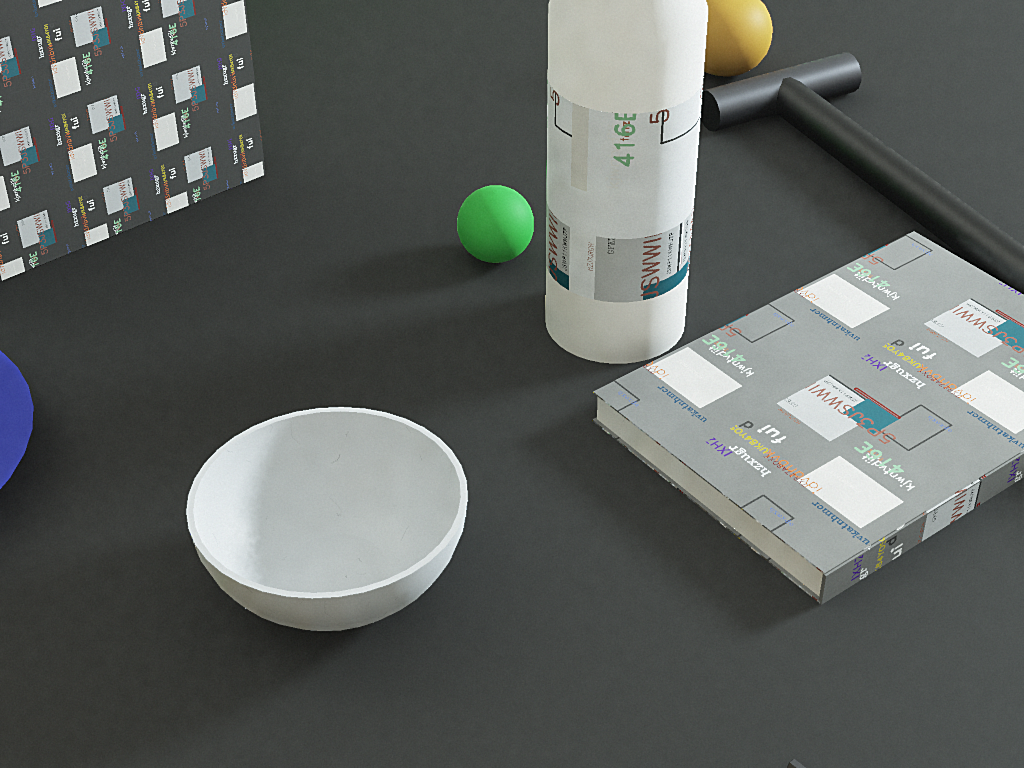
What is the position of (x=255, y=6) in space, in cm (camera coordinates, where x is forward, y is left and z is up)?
(120.4, 18.7, 27.6)

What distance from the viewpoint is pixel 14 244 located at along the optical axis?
0.927m

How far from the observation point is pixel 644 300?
0.849 metres

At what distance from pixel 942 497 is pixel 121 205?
49.6 cm

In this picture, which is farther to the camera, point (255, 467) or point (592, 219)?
point (592, 219)

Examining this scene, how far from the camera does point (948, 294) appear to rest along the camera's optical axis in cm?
88.6

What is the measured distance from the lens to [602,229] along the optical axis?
821 mm

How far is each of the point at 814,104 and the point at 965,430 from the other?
31.1 cm

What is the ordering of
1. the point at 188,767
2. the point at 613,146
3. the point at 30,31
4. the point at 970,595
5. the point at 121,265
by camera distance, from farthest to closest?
the point at 121,265 → the point at 30,31 → the point at 613,146 → the point at 970,595 → the point at 188,767

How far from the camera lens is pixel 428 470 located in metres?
0.758

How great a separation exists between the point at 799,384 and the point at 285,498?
26.2 cm

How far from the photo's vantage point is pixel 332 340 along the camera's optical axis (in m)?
0.889

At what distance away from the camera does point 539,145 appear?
1.048 m

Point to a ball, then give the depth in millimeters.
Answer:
[495,224], 915 millimeters

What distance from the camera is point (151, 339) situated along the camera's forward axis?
0.891 metres

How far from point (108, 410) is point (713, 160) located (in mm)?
412

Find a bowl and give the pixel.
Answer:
(328, 516)

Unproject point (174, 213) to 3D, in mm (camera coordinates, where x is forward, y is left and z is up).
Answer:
(988, 202, 102)

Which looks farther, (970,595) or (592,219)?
(592,219)
